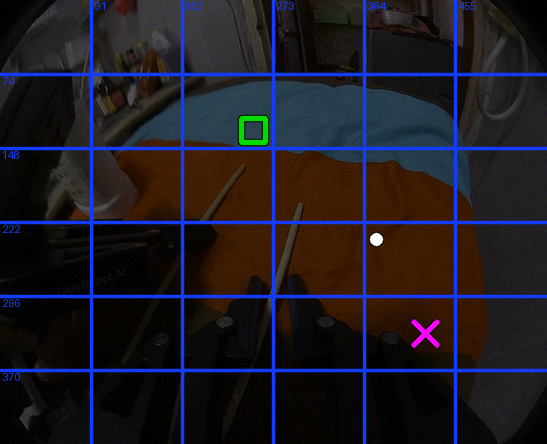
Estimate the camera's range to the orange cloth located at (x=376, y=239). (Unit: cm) 12.8 cm.
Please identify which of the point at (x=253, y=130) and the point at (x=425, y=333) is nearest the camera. The point at (x=425, y=333).
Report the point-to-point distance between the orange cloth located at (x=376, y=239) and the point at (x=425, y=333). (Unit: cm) 7.1 cm.
